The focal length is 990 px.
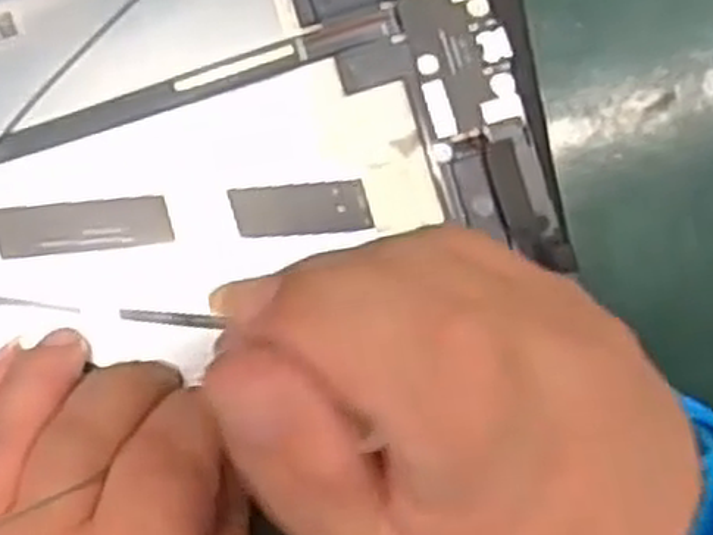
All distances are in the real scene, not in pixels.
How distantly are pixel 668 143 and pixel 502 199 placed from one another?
0.06 metres

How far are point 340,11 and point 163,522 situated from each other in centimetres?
13.2

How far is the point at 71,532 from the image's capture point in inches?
7.96

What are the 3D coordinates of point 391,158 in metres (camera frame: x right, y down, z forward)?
(0.007, -0.027, 0.256)

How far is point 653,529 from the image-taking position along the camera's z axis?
0.19 meters

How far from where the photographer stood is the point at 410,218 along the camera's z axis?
10.12 inches

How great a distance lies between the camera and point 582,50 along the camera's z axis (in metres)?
0.29

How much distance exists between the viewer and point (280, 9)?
25.5 cm

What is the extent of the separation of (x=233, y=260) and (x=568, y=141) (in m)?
0.10

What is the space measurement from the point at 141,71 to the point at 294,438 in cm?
12.7

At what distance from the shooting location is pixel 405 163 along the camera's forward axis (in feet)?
0.84

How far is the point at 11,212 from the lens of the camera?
0.808 feet

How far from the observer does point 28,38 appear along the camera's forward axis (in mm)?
247

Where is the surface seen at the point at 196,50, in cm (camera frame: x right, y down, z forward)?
(-4.2, -5.6, 25.3)

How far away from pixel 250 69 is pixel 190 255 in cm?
4.9

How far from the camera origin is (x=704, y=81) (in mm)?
290

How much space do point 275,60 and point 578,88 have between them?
8.7 cm

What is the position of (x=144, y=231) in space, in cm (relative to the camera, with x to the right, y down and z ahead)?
(-5.5, -0.9, 25.1)
